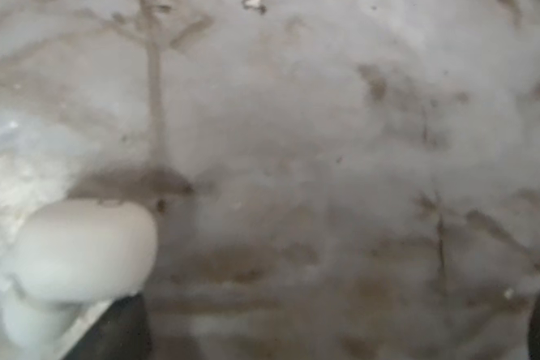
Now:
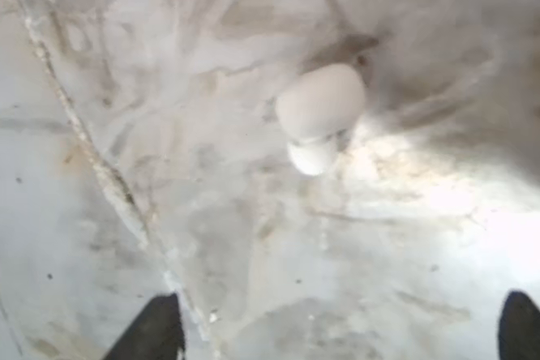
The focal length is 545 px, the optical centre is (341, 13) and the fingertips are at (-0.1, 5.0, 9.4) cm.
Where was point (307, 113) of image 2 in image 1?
[66, 260]
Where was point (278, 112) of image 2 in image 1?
[14, 235]
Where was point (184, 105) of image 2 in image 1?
out of view
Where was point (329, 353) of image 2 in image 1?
out of view
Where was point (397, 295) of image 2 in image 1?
out of view
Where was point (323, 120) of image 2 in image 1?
[85, 278]
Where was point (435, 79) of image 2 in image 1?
[244, 263]
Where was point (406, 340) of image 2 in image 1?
out of view
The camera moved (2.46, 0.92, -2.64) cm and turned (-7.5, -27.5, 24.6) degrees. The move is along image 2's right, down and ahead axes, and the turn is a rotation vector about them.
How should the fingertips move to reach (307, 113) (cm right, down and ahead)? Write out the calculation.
Match in image 1: (66, 260)
Lens distortion: small
With the camera's turn undone = (66, 260) rotated by (7.5, 27.5, -24.6) degrees = (442, 194)
Parallax in x = 442 − 307 = 135 px
Pixels from centre = 442 − 341 = 101 px
Depth = (focal length × move right − pixels from centre × move ahead) / parallax = (545 × 2.46 − 101 × (-2.64)) / 135 = (1340.7 − (-266.64)) / 135 = 1607.34 / 135 = 11.9 cm
Right of the camera ≈ -0.7 cm
Down from the camera ≈ 2.0 cm
From the fingertips = (right, down, depth) − fingertips = (-0.7, 2.0, 11.9) − (-0.1, 5.0, 9.4) = (-0.6, -3.0, 2.5) cm
Would closing now pinch that exact spot? no
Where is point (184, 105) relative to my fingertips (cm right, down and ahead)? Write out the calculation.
Match in image 1: out of view, so can't triangulate
Depth ≈ 15.3 cm
Right of the camera ≈ -4.4 cm
Down from the camera ≈ 2.4 cm
From the fingertips = (right, down, depth) − fingertips = (-4.4, 2.4, 15.3) − (-0.1, 5.0, 9.4) = (-4.3, -2.6, 5.9) cm
Would closing now pinch that exact spot? no
